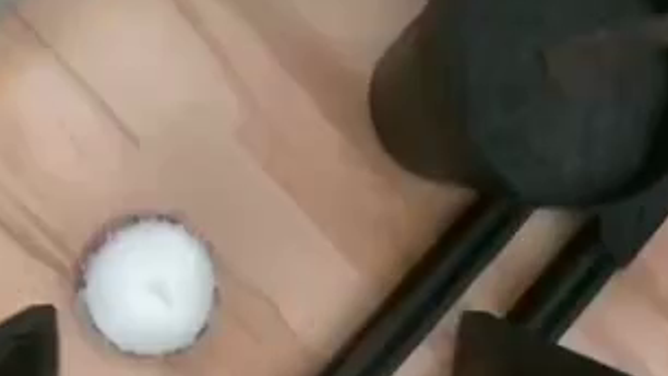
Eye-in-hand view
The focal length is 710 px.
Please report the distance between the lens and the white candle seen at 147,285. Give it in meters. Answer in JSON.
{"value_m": 0.287}

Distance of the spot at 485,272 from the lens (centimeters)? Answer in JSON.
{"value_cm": 37.5}

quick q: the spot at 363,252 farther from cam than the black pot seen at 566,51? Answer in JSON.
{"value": true}

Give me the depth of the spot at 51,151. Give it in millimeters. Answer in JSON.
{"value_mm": 303}

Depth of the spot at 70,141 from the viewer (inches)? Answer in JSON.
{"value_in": 12.1}

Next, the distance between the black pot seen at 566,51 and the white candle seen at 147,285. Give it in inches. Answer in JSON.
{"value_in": 7.1}

